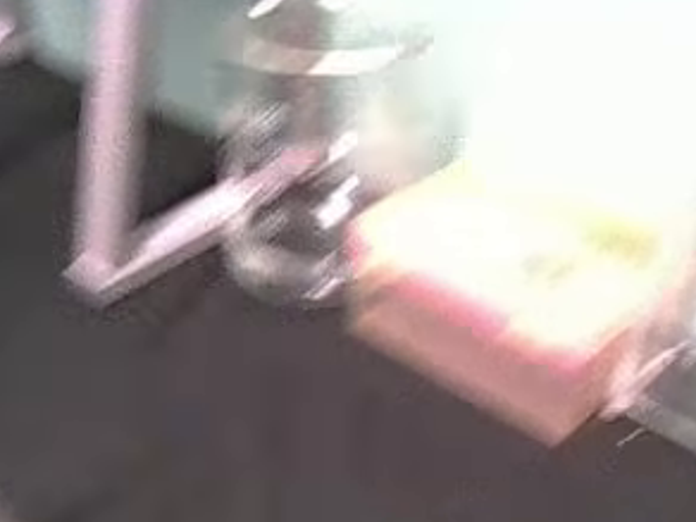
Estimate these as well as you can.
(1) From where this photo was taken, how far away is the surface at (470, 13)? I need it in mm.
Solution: 427mm
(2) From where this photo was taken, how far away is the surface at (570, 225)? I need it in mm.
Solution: 394mm
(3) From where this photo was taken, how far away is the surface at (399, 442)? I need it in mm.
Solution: 356mm
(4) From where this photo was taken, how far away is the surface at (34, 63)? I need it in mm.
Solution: 655mm
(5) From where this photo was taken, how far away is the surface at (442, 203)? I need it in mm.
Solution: 404mm
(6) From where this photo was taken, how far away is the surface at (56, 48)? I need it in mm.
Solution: 662mm
